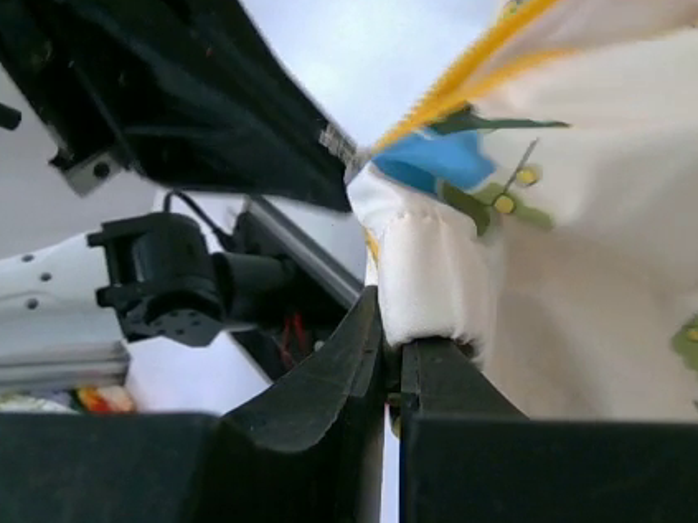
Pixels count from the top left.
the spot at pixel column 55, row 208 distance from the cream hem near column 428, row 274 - 28 in
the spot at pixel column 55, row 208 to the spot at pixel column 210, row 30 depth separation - 22 in
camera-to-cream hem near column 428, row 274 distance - 5 in
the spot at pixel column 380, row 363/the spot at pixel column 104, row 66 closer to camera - the spot at pixel column 380, row 363
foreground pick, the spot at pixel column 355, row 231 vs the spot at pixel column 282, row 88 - the spot at pixel column 282, row 88
